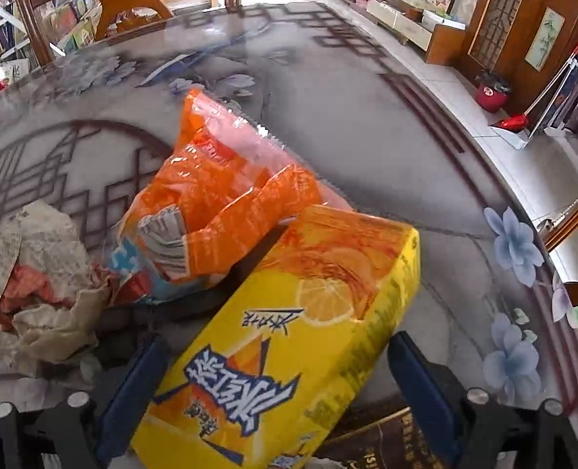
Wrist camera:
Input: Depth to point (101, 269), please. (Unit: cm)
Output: About 11.7 cm.
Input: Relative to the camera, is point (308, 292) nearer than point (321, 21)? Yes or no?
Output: Yes.
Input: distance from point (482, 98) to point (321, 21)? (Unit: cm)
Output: About 190.0 cm.
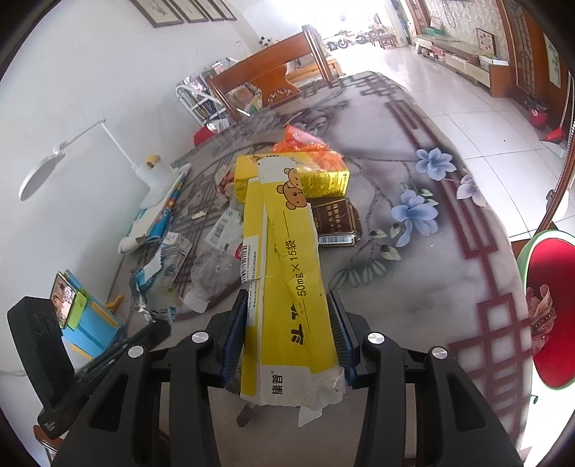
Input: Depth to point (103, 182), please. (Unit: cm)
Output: About 55.5 cm.
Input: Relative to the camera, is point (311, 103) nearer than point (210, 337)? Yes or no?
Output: No.
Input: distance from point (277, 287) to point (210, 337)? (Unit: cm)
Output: About 3.3 cm.
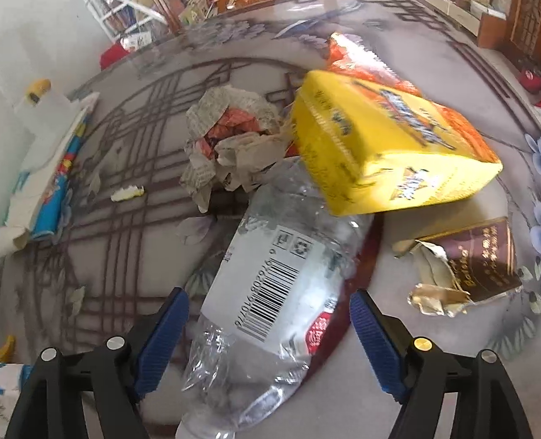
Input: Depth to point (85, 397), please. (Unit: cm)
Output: About 14.7 cm.
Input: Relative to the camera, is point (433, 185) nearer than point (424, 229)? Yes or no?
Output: Yes.
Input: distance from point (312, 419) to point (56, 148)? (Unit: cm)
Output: About 47.1 cm.
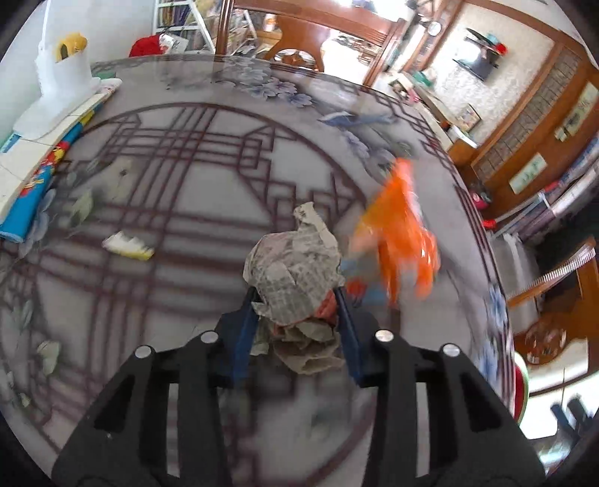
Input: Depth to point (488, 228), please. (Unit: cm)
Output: About 154.1 cm.
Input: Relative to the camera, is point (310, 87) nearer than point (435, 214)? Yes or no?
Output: No.
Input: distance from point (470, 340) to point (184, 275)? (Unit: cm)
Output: About 28.4 cm.
